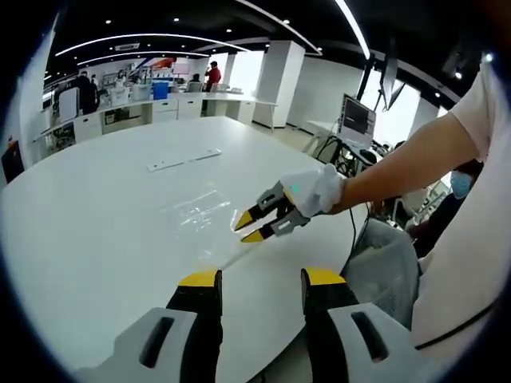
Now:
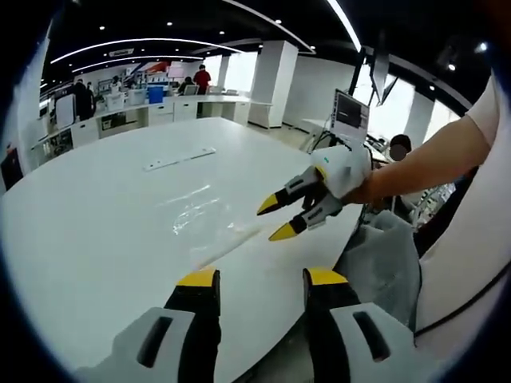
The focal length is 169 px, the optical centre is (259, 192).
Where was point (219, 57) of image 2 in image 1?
[226, 55]
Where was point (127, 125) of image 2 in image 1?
[130, 120]
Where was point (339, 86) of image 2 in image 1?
[347, 91]
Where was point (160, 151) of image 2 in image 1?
[164, 150]
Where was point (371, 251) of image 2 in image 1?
[375, 263]
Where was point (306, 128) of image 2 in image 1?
[311, 130]
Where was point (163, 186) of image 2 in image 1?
[167, 188]
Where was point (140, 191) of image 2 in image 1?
[144, 193]
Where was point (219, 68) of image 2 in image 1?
[225, 65]
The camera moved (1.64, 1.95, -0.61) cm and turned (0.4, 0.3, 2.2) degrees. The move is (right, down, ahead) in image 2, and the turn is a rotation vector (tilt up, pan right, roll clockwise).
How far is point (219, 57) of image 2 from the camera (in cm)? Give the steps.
In image 1: (226, 55)
Lens distortion: too large to triangulate
Depth ≈ 484.3 cm
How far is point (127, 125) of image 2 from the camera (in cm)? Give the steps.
In image 1: (130, 120)
Lens distortion: too large to triangulate
Depth ≈ 308.4 cm
